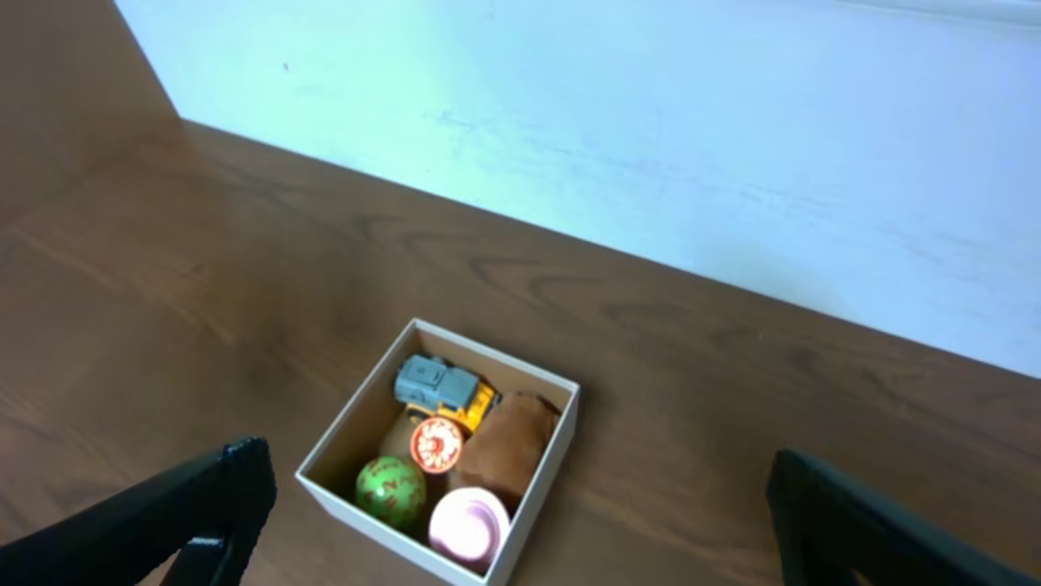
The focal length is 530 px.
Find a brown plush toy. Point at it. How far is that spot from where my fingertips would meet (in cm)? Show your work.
Where the fingertips would meet: pixel (514, 484), depth ~ 9.5 cm
Brown plush toy: pixel (505, 448), depth ~ 47.1 cm
Ahead = object depth - fingertip depth = 47.1 - 9.5 = 37.6 cm
Right of the fingertips ~ -0.9 cm
Down from the fingertips ~ 10.6 cm
Total distance = sqrt(ahead**2 + right**2 + down**2) = sqrt(37.6**2 + (-0.9)**2 + 10.6**2) = 39.1 cm
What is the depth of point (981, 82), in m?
0.43
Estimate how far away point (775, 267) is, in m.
0.64
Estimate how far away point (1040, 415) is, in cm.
56.2
